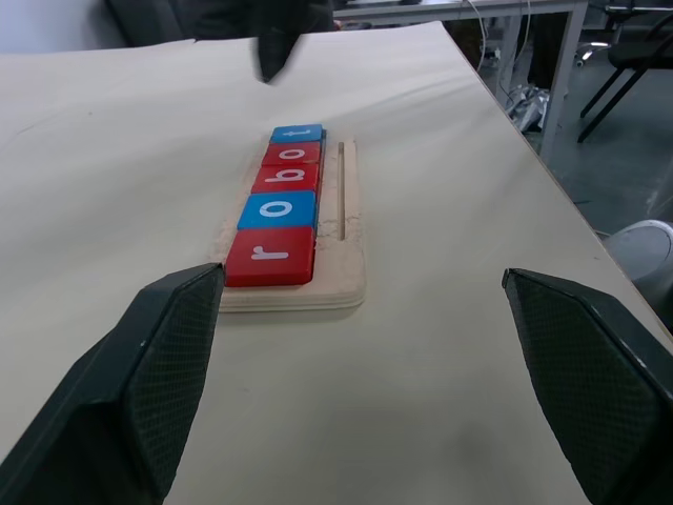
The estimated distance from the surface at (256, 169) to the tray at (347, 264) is 0.107 m.
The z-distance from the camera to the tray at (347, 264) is 0.142 m.
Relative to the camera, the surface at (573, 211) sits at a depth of 0.171 m.
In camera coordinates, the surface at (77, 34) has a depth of 0.854 m.
